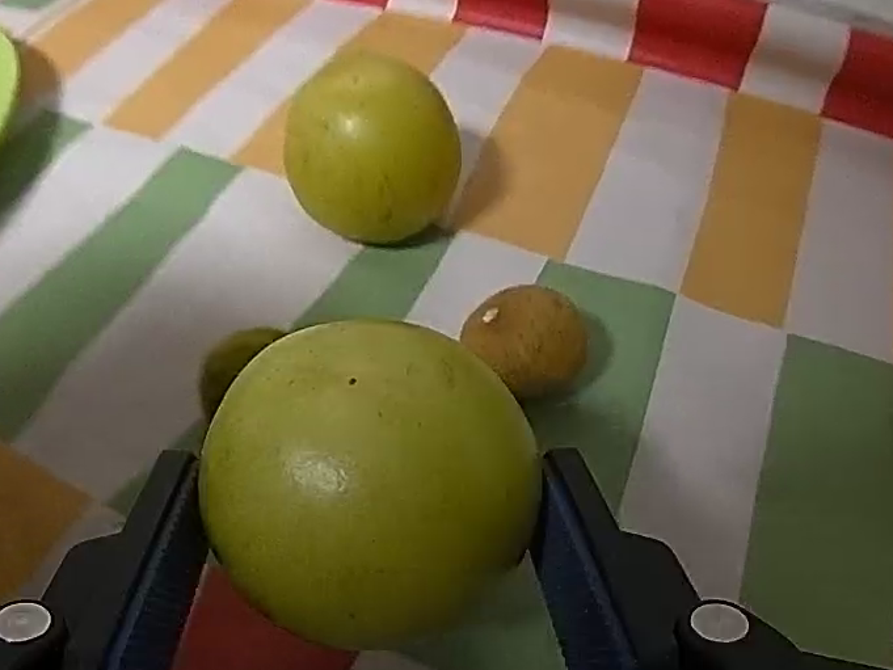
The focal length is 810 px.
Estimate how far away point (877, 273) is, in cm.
20.6
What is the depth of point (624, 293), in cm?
20.8
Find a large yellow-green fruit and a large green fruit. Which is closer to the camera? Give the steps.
Large yellow-green fruit: pixel (367, 480), depth: about 9.5 cm
Large green fruit: pixel (367, 131), depth: about 20.3 cm
Comparison: 9.5 < 20.3
Closer to the camera: large yellow-green fruit
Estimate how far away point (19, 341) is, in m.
0.208
